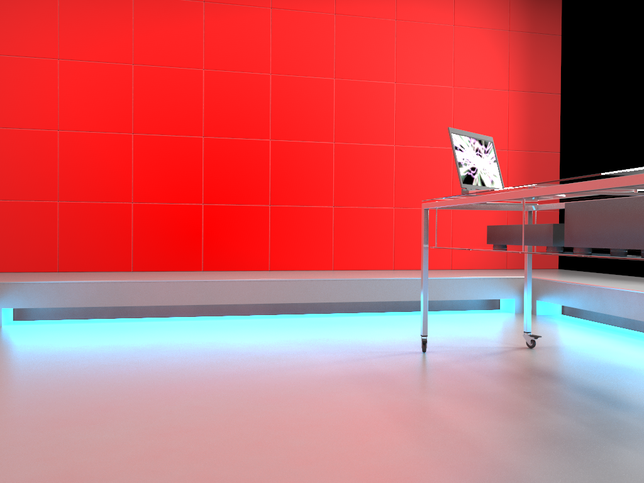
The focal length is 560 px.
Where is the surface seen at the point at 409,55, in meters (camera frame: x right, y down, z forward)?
(0.70, -1.50, 4.48)

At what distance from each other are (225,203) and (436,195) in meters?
1.70

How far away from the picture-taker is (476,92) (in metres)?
4.61

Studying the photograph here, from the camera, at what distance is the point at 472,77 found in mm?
4600

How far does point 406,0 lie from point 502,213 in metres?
1.90

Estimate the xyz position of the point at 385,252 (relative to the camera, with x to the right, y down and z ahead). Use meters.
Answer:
(0.51, 0.09, 4.46)

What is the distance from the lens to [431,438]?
4.77 ft

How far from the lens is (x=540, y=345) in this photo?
271 centimetres

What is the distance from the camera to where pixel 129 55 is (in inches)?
158

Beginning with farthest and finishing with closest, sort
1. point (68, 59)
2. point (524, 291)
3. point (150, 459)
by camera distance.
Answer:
point (68, 59) > point (524, 291) > point (150, 459)

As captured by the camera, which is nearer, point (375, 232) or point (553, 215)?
point (375, 232)

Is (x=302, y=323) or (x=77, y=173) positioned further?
(x=77, y=173)

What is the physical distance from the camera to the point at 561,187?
1.56 metres

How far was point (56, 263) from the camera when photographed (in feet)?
12.9

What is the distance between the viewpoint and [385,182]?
445cm

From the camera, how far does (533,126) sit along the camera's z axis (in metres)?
4.73

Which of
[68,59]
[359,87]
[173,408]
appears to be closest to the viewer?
[173,408]

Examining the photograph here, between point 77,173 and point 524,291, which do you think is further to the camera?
point 77,173

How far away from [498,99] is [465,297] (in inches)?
73.9

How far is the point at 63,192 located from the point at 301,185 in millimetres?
1713

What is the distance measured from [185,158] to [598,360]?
9.86 ft

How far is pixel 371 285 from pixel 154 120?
6.53ft

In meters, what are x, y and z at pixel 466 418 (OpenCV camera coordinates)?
(0.42, 0.51, 1.62)
